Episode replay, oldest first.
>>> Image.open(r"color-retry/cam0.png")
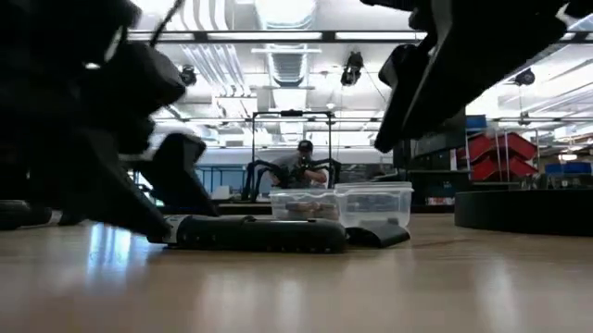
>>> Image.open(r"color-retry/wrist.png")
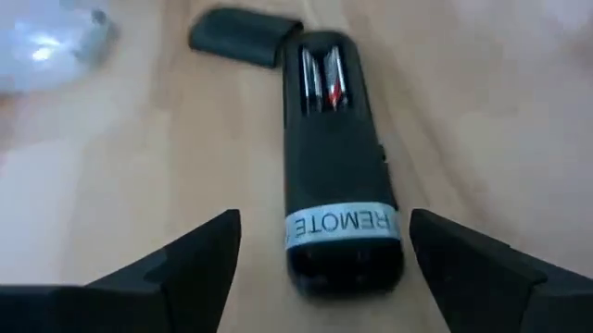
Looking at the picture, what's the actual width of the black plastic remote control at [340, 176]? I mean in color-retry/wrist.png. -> Somewhere near 4 centimeters.
